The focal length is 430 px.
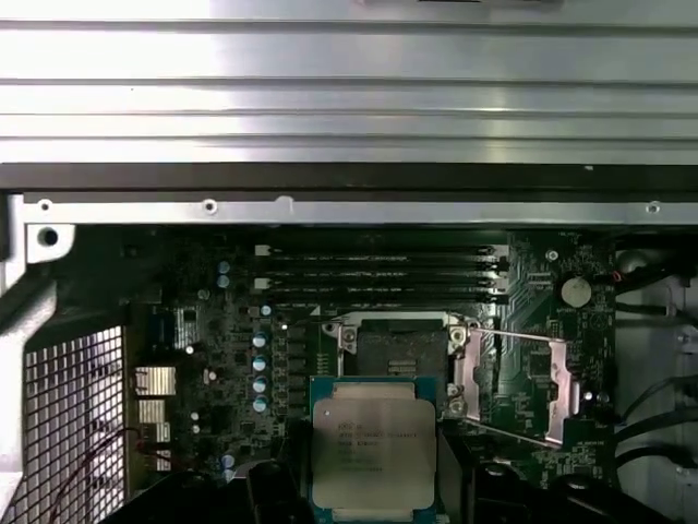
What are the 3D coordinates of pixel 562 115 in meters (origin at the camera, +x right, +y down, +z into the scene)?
(0.151, -0.107, 0.301)

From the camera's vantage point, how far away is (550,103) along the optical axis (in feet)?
0.989

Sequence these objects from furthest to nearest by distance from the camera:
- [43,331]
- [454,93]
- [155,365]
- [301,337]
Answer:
[454,93], [301,337], [155,365], [43,331]

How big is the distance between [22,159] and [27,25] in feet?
0.301

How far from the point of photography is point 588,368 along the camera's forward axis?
0.286 m

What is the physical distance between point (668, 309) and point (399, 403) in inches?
10.12

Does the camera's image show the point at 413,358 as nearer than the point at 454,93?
Yes

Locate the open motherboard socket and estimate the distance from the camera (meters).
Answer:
(398,353), 0.281 meters

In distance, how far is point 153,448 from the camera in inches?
10.46

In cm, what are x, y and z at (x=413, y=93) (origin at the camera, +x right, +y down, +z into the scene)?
(4.6, -12.2, 30.0)

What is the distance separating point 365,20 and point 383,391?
261mm

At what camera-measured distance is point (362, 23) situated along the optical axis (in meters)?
0.299

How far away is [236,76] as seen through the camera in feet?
0.978

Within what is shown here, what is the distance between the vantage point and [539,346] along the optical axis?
28.6 cm

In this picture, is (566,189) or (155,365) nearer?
(566,189)

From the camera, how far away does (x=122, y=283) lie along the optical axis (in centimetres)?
20.0

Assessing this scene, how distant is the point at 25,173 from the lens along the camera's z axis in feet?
0.421
